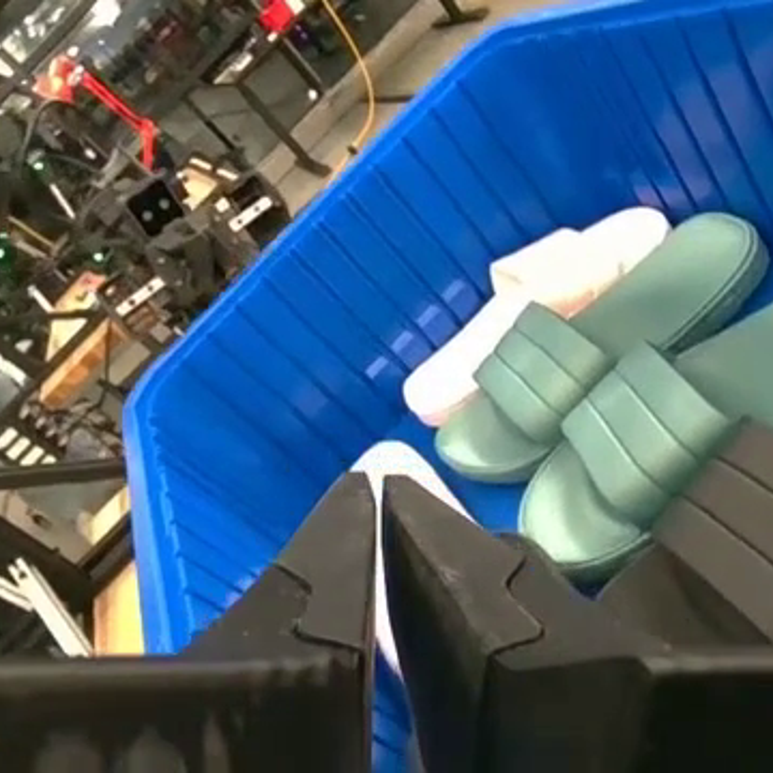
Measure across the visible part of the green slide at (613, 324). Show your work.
Physical size ~ 26.4 cm
Opposite edges: (442, 459), (746, 221)
Size in the image = sqrt((746 - 442)**2 + (459 - 221)**2) = 386 px
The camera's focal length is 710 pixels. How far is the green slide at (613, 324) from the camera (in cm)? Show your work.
Depth = focal length * physical size / size in the image = 710 * 26.4 / 386 = 48.6 cm
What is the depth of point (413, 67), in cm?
464.7
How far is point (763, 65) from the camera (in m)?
0.39
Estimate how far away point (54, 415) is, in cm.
187.1
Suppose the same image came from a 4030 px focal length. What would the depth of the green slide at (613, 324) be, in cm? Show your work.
Depth = focal length * physical size / size in the image = 4030 * 26.4 / 386 = 275.6 cm
